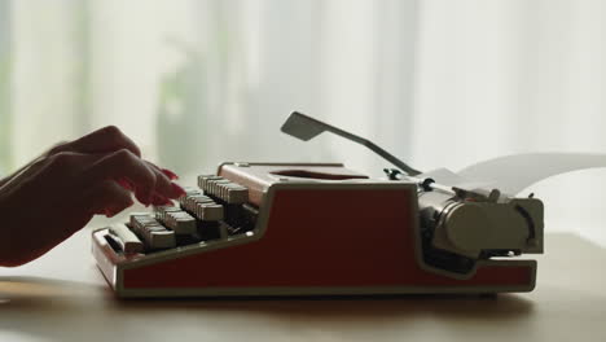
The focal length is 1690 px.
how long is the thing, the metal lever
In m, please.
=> 0.12
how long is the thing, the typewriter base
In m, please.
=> 0.31
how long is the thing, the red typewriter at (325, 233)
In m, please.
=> 0.32
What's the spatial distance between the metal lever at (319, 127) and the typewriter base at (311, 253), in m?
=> 0.21
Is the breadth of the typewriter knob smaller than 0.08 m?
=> yes
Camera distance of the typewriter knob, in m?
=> 1.18
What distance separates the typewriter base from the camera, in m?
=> 1.20
